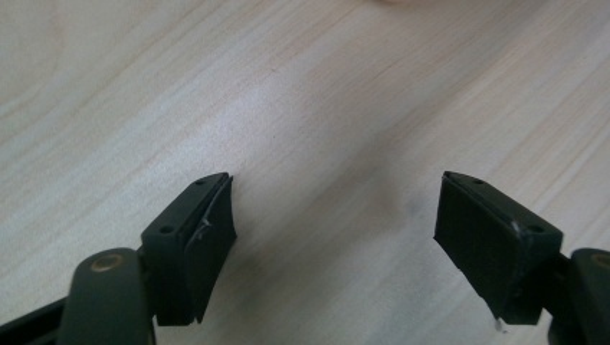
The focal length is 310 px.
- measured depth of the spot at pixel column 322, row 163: 4.4 inches.
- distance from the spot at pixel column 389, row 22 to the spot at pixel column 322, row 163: 2.4 inches.
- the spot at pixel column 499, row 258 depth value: 2.8 inches.
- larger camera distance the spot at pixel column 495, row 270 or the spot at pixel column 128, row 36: The spot at pixel column 128, row 36.
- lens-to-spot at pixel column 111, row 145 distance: 3.9 inches.
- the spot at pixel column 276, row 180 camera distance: 4.3 inches.
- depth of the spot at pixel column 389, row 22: 4.7 inches.
